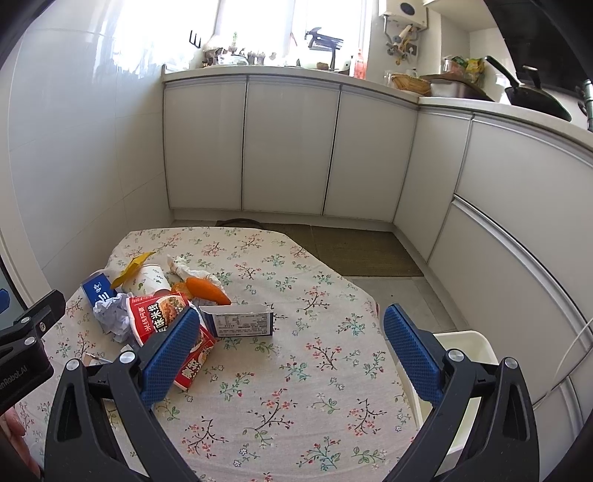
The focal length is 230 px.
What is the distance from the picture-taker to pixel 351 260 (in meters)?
0.98

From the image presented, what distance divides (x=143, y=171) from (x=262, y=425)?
96.4 centimetres

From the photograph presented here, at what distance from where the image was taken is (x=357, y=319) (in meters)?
0.36

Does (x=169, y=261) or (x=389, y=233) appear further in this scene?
(x=389, y=233)

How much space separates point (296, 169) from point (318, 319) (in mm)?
792

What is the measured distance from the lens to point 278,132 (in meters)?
0.91

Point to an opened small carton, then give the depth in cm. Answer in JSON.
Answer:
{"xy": [241, 319], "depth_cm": 29.9}

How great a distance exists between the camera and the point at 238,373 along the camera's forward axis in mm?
267

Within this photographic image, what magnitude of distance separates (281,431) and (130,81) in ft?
3.38

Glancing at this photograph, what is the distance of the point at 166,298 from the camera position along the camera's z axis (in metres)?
0.27

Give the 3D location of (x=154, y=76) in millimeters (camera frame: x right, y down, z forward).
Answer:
(-582, -714, 632)

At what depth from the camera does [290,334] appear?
334mm

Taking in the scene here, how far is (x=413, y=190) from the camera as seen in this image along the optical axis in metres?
0.96

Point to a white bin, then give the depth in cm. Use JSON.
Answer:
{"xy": [476, 346], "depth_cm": 32.1}

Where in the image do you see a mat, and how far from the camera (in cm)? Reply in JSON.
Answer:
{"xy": [356, 252], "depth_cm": 103.3}

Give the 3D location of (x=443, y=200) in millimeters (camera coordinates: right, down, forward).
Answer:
(593, -174, 739)

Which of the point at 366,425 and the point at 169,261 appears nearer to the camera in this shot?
the point at 366,425

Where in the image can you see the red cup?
[167, 319]

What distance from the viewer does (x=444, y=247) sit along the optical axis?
740mm

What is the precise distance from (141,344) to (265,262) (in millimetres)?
308

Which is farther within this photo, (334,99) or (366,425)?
(334,99)
